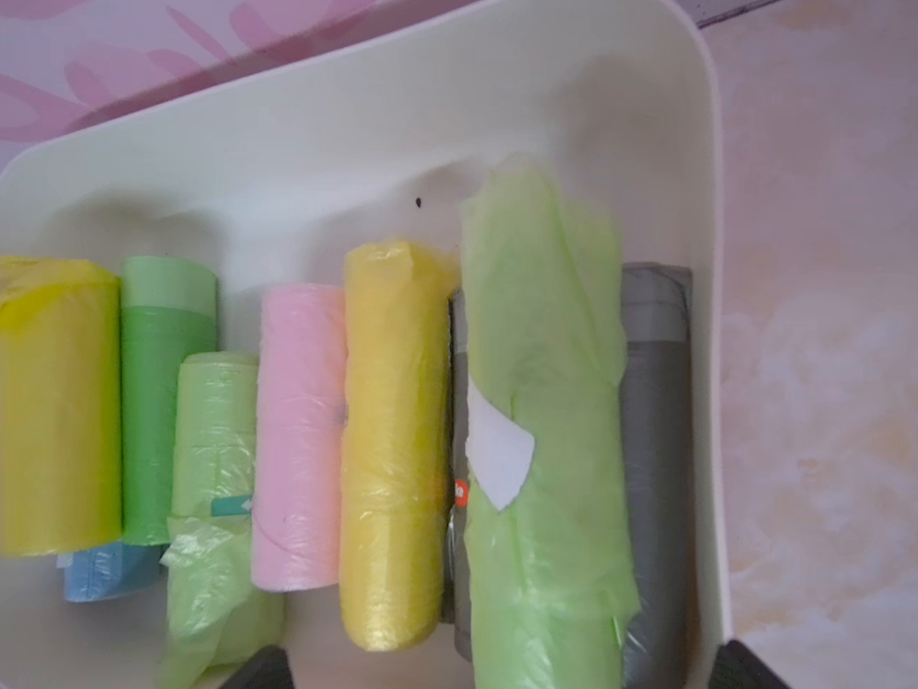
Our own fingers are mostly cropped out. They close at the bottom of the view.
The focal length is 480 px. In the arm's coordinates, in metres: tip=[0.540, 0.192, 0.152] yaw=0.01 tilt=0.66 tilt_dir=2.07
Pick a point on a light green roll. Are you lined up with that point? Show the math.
Light green roll: at (552, 577)
Where the gripper would land, going straight down: (550, 605)
Error right in the picture ≈ 0.000 m
Error up in the picture ≈ 0.007 m
Picture right, in the arm's axes = (cos(yaw), sin(yaw)) = (cos(0.01), sin(0.01)) = (1.000, 0.010)
Picture up, in the arm's axes = (-sin(yaw), cos(yaw)) = (-0.010, 1.000)
Move = error right * picture right + error up * picture up = 0.000 * (1.000, 0.010) + 0.007 * (-0.010, 1.000) = (0.000, 0.007) m
Goal = tip + move = (0.540, 0.192) + (0.000, 0.007) = (0.540, 0.199) m
Distance to move = sqrt(0.000^2 + 0.007^2) = 0.007 m
Lined up (within 0.02 m)? 0.007 < 0.02, so yes
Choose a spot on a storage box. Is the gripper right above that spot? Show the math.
Storage box: at (257, 175)
Where the gripper would land, going straight down: (550, 605)
Error right in the picture ≈ -0.162 m
Error up in the picture ≈ 0.174 m
Picture right, in the arm's axes = (cos(yaw), sin(yaw)) = (cos(0.01), sin(0.01)) = (1.000, 0.010)
Picture up, in the arm's axes = (-sin(yaw), cos(yaw)) = (-0.010, 1.000)
Move = error right * picture right + error up * picture up = -0.162 * (1.000, 0.010) + 0.174 * (-0.010, 1.000) = (-0.164, 0.172) m
Goal = tip + move = (0.540, 0.192) + (-0.164, 0.172) = (0.376, 0.364) m
Distance to move = sqrt((-0.164)^2 + 0.172^2) = 0.238 m
Lined up (within 0.02 m)? 0.238 >= 0.02, so no
